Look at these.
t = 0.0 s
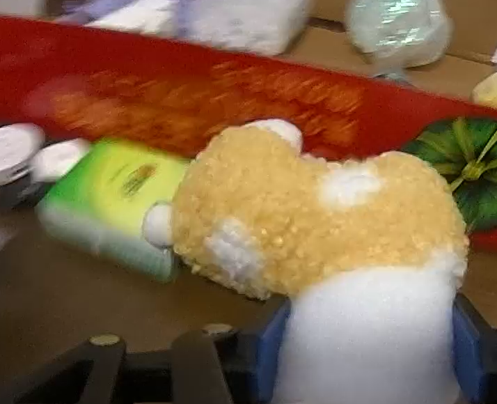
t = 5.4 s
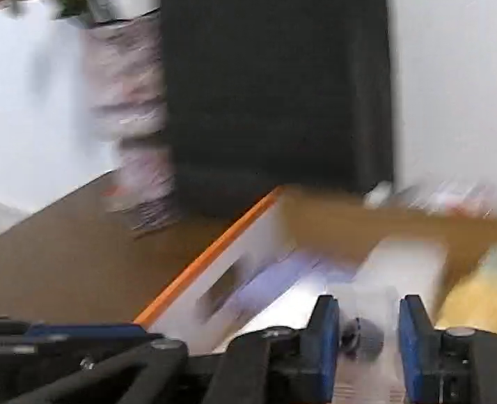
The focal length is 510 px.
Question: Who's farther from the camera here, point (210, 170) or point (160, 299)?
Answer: point (210, 170)

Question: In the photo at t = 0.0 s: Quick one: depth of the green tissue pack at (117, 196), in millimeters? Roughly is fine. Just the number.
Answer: 207

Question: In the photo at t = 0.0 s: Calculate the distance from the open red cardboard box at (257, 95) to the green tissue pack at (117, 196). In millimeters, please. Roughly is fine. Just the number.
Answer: 69

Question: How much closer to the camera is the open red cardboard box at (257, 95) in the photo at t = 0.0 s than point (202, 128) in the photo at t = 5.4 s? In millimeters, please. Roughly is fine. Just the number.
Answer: 377

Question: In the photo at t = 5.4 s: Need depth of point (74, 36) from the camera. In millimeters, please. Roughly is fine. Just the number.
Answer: 828

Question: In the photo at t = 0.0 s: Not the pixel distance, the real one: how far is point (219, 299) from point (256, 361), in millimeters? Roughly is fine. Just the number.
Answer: 100

